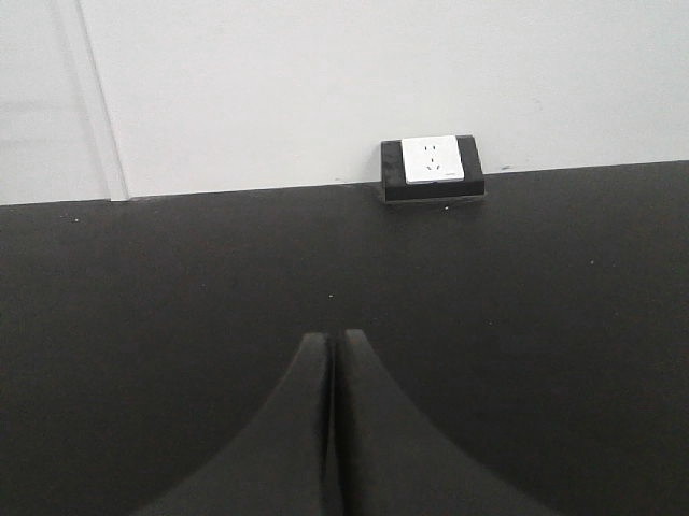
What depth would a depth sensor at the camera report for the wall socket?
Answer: about 801 millimetres
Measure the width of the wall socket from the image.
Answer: about 84 millimetres
